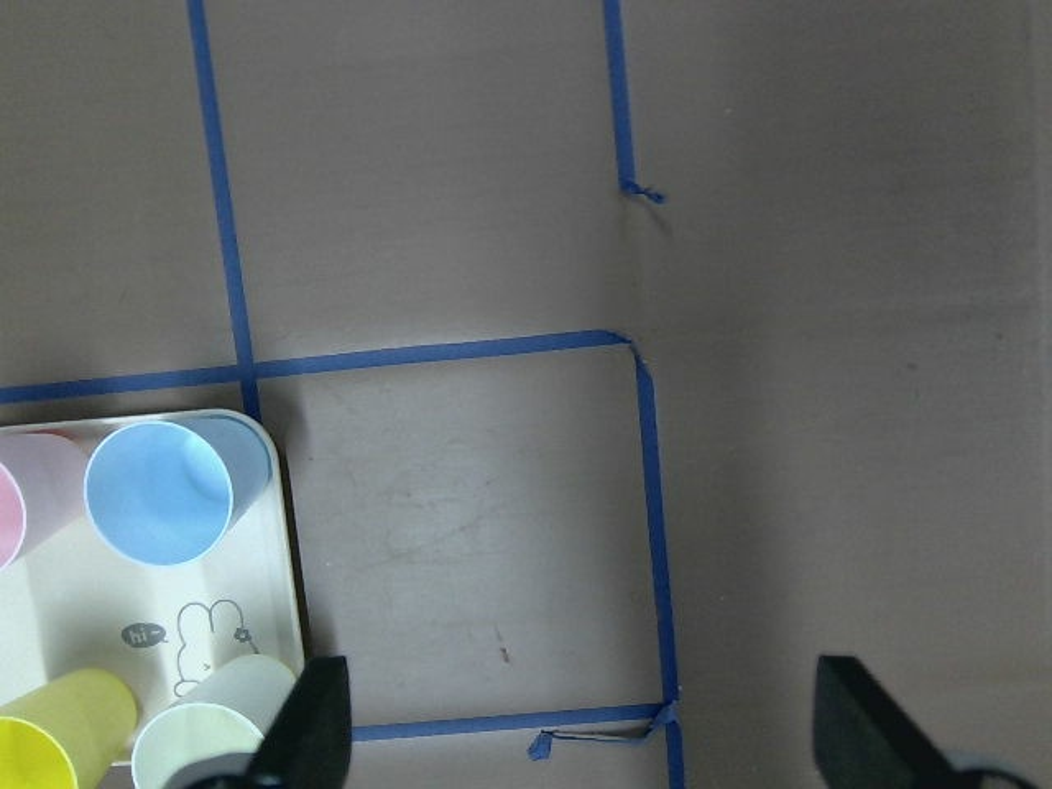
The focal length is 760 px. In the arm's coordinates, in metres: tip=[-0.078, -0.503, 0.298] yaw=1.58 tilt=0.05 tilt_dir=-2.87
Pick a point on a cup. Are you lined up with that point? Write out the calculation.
Cup: pixel (170, 484)
Spot straight below the gripper: (561, 458)
Offset right in the picture ≈ -0.234 m
Offset up in the picture ≈ -0.007 m
Picture right, in the arm's axes = (cos(yaw), sin(yaw)) = (cos(1.58), sin(1.58)) = (-0.009, 1.000)
Picture up, in the arm's axes = (-sin(yaw), cos(yaw)) = (-1.000, -0.009)
Move = offset right × picture right + offset up × picture up = -0.234 × (-0.009, 1.000) + (-0.007) × (-1.000, -0.009) = (0.009, -0.234) m
Target = tip + move = (-0.078, -0.503) + (0.009, -0.234) = (-0.069, -0.737) m
Length of the move = √(0.009² + (-0.234)²) = 0.234 m
Lined up (within 0.02 m)? 0.234 ≥ 0.02, so no
